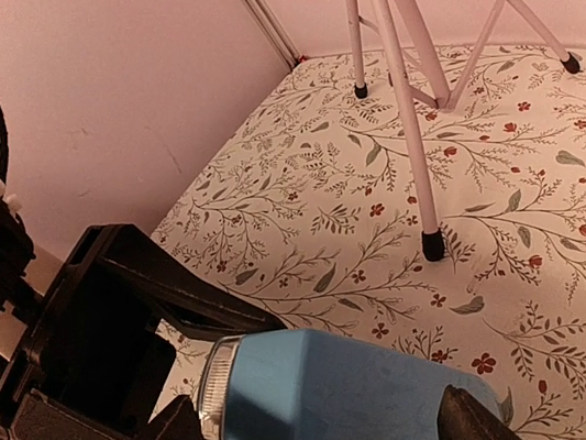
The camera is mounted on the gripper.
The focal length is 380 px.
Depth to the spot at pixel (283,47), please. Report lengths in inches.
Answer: I'd say 31.1 inches.
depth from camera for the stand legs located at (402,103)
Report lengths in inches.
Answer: 10.6 inches or so.
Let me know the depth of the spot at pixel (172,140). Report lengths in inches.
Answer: Depth: 27.4 inches.
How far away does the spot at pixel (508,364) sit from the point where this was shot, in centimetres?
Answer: I'd estimate 22.2 centimetres.
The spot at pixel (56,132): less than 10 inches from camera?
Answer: Nope
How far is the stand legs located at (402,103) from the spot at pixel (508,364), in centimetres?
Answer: Around 20.9 centimetres, point to point.
